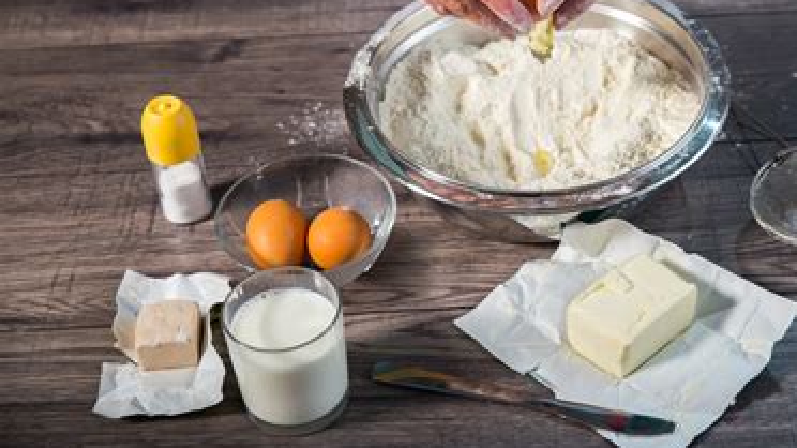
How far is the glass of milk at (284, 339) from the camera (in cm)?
126.9
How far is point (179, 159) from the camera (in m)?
1.497
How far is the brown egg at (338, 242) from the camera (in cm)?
142.2
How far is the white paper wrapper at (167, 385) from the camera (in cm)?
133.1
